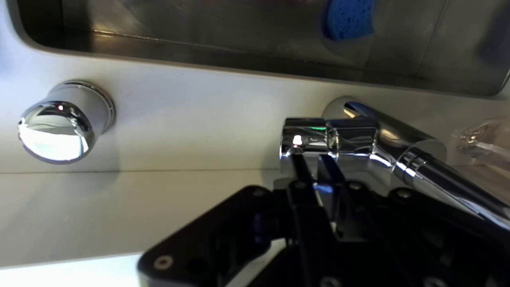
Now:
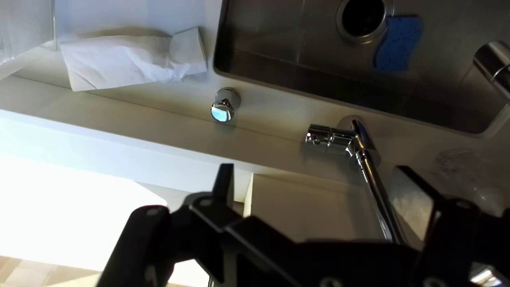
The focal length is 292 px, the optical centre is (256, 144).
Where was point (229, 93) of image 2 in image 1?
[80, 92]
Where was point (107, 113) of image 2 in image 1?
out of view
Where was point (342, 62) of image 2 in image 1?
[281, 35]
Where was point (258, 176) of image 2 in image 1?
hidden
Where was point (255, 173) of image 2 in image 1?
hidden
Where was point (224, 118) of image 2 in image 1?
[72, 154]
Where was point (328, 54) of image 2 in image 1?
[260, 25]
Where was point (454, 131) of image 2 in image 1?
[474, 95]
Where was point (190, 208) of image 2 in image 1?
on the gripper
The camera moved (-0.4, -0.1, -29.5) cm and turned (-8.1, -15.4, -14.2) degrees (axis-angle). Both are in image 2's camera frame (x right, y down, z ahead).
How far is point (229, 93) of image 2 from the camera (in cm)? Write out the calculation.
Match in image 1: (80, 92)
Lens distortion: small
With the camera's turn undone = (80, 92) rotated by (8.1, 15.4, 14.2) degrees = (189, 26)
Disparity in y = 26 - 93 = -67 px
Pixels from centre = 26 - 144 = -118 px
Depth = (focal length · move down - pixels from centre · move ahead) / disparity = (292 · (-0.1) - (-118) · (-29.5)) / (-67) = (-29.2 - 3481) / (-67) = -3510.2 / (-67) = 52.4 cm
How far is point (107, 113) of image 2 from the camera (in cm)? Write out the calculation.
Match in image 1: out of view, so can't triangulate
Estimated depth ≈ 51.4 cm
